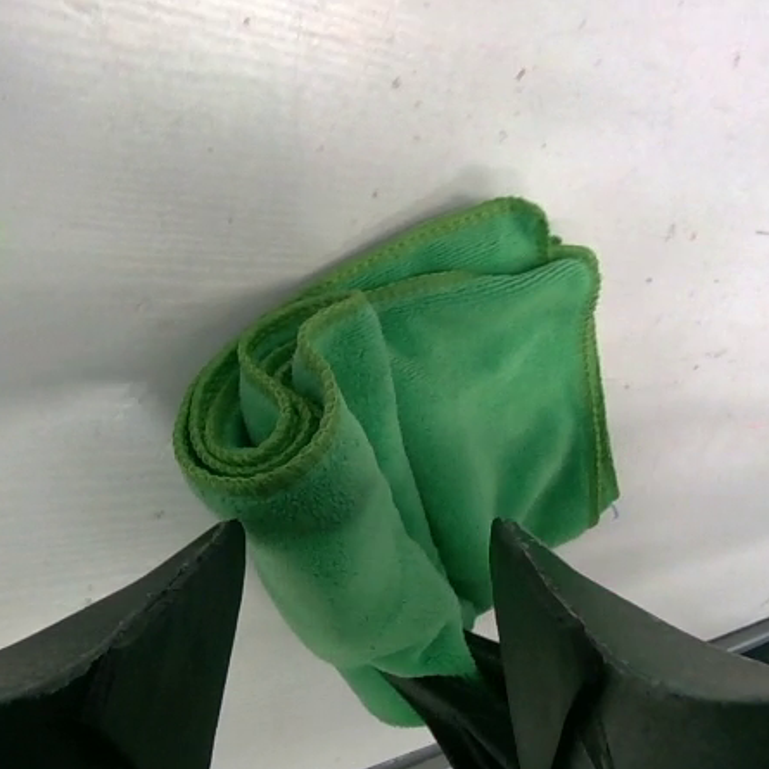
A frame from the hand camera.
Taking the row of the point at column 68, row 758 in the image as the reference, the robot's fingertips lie above it.
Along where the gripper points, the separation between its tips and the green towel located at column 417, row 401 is 2.7 in.
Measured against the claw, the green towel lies right.
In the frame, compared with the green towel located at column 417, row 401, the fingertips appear lower.
